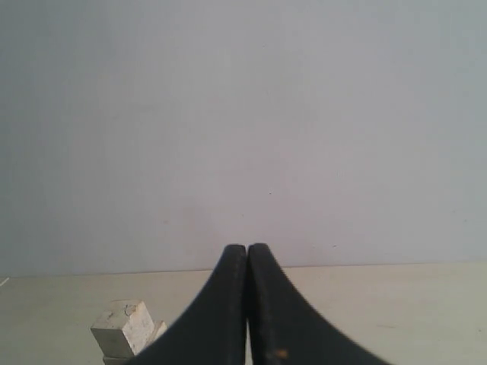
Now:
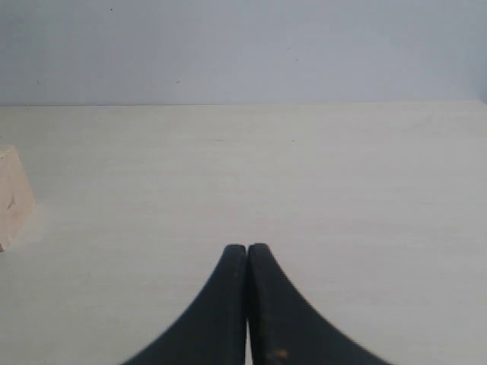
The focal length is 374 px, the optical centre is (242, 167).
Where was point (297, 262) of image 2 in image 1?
out of view
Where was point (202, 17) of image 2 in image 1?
[357, 193]
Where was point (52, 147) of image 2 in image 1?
hidden
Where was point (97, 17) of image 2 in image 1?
[262, 204]
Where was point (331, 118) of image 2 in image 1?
out of view
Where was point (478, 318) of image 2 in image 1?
out of view
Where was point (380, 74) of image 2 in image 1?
out of view
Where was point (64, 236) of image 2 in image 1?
out of view
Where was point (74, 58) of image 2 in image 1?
[244, 235]
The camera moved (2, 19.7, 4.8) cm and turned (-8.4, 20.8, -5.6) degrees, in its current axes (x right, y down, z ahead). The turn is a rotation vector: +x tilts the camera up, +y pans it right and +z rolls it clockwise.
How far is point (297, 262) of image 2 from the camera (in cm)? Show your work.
Same point in image 1: out of view, so can't triangulate
Estimated depth ≈ 35.7 cm
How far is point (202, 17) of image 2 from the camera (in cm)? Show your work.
Same point in image 1: (357, 193)
Lens distortion: small
Without the rotation = (357, 193) rotated by (8.4, -20.8, 5.6) degrees = (217, 142)
Parallax in y = 142 - 17 = 125 px
Pixels from centre = 142 - 167 = -25 px
Depth = (focal length × move down - pixels from centre × move ahead) / parallax = (374 × 19.7 - (-25) × 4.8) / 125 = (7367.8 - (-120)) / 125 = 7487.8 / 125 = 59.9 cm
